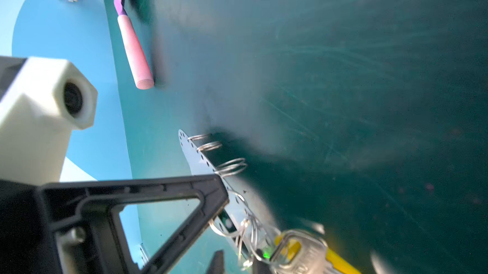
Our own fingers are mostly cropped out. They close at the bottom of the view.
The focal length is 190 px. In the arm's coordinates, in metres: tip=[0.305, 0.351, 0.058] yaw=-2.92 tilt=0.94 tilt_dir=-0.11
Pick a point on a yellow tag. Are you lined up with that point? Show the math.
Yellow tag: at (342, 270)
Going straight down, the gripper lands at: (256, 244)
Gap right in the picture: about 0.037 m
Gap up in the picture: about -0.001 m
Picture right, in the arm's axes = (cos(yaw), sin(yaw)) = (cos(-2.92), sin(-2.92)) = (-0.976, -0.220)
Picture up, in the arm's axes = (-sin(yaw), cos(yaw)) = (0.220, -0.976)
Move = gap right * picture right + gap up * picture up = 0.037 * (-0.976, -0.220) + (-0.001) * (0.220, -0.976) = (-0.036, -0.007) m
Target = tip + move = (0.305, 0.351) + (-0.036, -0.007) = (0.269, 0.344) m
Length of the move = sqrt((-0.036)^2 + (-0.007)^2) = 0.037 m
Lined up (within 0.02 m)? 0.037 >= 0.02, so no
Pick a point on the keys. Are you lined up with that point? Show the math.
Keys: at (305, 259)
Going straight down, the gripper lands at: (256, 244)
Gap right in the picture: about 0.026 m
Gap up in the picture: about 0.004 m
Picture right, in the arm's axes = (cos(yaw), sin(yaw)) = (cos(-2.92), sin(-2.92)) = (-0.976, -0.220)
Picture up, in the arm's axes = (-sin(yaw), cos(yaw)) = (0.220, -0.976)
Move = gap right * picture right + gap up * picture up = 0.026 * (-0.976, -0.220) + 0.004 * (0.220, -0.976) = (-0.024, -0.010) m
Target = tip + move = (0.305, 0.351) + (-0.024, -0.010) = (0.281, 0.341) m
Length of the move = sqrt((-0.024)^2 + (-0.010)^2) = 0.026 m
Lined up (within 0.02 m)? 0.026 >= 0.02, so no
